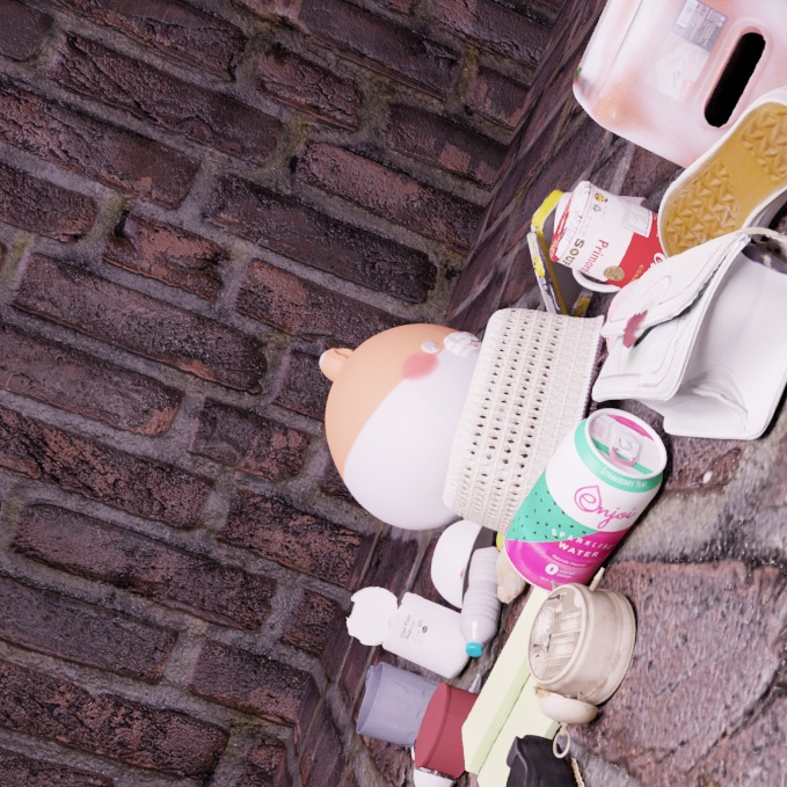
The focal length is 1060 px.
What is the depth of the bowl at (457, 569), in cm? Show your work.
Edges: (477, 524), (440, 596)
True span ≈ 10.0 cm
Span in pixels = sqrt((477 - 440)^2 + (596 - 524)^2) = 81 px
Distance = focal length * true span / span in pixels = 1060 * 10.0 / 81 = 130.9 cm
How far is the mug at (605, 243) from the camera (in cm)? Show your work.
Edges: (549, 242), (660, 242)
True span ≈ 12.4 cm
Span in pixels = 660 - 549 = 111 px
Distance = focal length * true span / span in pixels = 1060 * 12.4 / 111 = 118.4 cm
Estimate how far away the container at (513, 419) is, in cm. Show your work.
Edges: (555, 313), (492, 530)
True span ≈ 23.2 cm
Span in pixels = sqrt((555 - 492)^2 + (530 - 313)^2) = 226 px
Distance = focal length * true span / span in pixels = 1060 * 23.2 / 226 = 108.8 cm
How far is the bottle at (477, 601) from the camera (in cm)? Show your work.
Edges: (489, 547), (474, 657)
True span ≈ 12.9 cm
Span in pixels = sqrt((489 - 474)^2 + (657 - 547)^2) = 111 px
Distance = focal length * true span / span in pixels = 1060 * 12.9 / 111 = 123.2 cm
